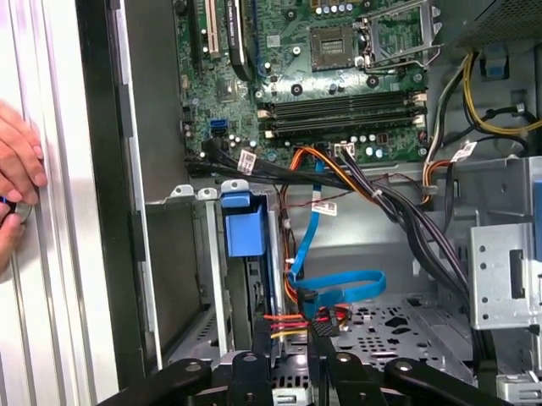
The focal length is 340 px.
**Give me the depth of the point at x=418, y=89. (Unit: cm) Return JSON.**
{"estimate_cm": 32.5}

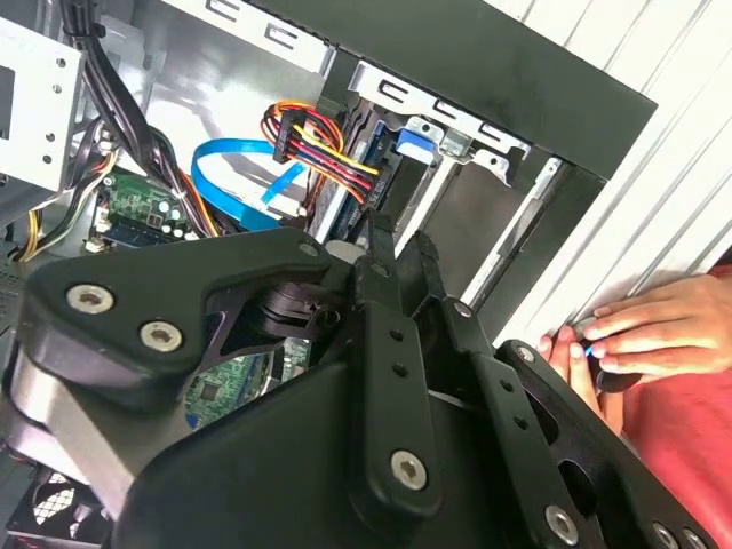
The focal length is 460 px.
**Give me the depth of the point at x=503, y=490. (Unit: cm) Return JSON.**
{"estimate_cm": 7.1}

